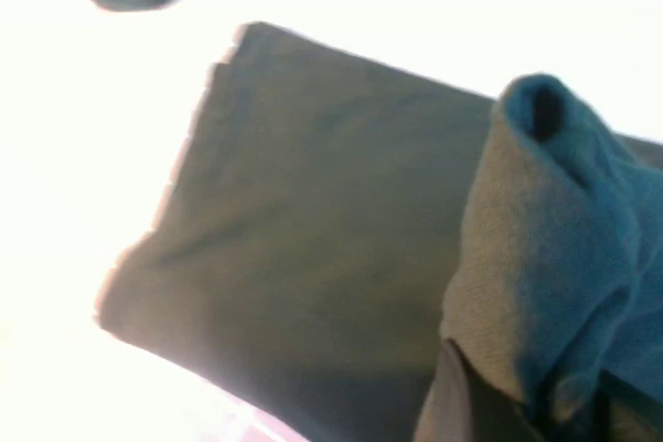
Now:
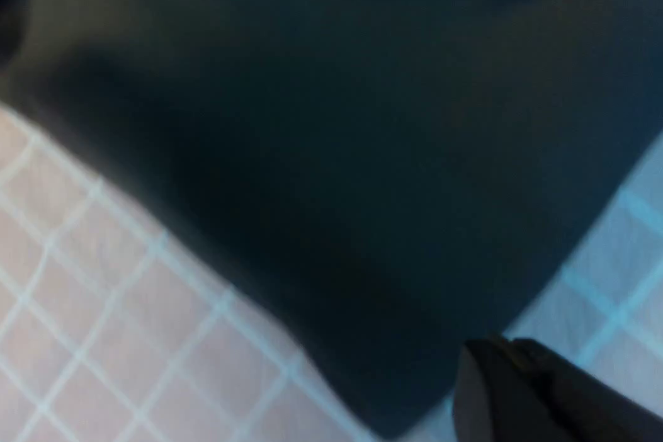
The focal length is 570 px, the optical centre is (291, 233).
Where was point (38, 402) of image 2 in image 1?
out of view
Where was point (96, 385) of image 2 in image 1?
out of view
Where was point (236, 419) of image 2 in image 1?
out of view
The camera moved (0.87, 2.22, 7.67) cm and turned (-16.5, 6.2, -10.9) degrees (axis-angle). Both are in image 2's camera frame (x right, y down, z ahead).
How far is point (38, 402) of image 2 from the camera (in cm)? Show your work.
Same point in image 1: out of view, so can't triangulate
Estimated depth ≈ 33.2 cm
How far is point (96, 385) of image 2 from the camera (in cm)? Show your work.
Same point in image 1: out of view, so can't triangulate
Estimated depth ≈ 32.2 cm
